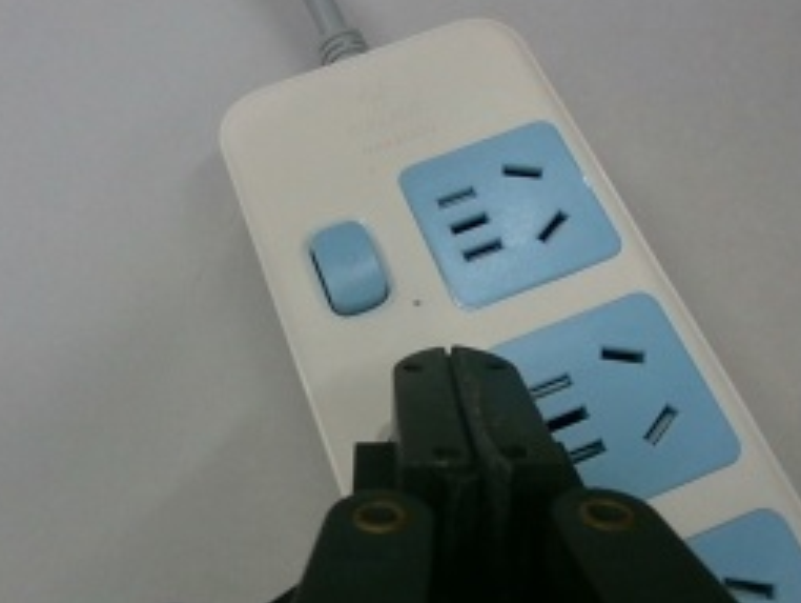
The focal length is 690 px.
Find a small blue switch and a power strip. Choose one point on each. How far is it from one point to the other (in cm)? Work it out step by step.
Small blue switch: pixel (345, 254), depth ≈ 13.3 cm
Power strip: pixel (436, 219), depth ≈ 13.6 cm
Offset across the image ≈ 1.9 cm
Depth offset = 13.6 - 13.3 = 0.3 cm
Distance = sqrt(offset across the image^2 + depth offset^2) = sqrt(1.9^2 + 0.3^2) = 1.9 cm
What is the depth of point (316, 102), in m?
0.149
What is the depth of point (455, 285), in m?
0.130
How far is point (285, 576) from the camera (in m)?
0.141
